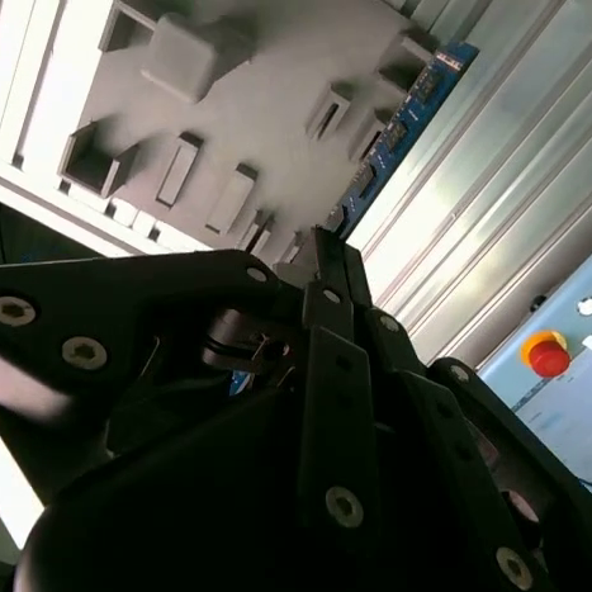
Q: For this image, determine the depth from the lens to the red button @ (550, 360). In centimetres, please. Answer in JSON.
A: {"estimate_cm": 39.0}
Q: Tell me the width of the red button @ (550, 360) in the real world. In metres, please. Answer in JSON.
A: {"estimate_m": 0.029}
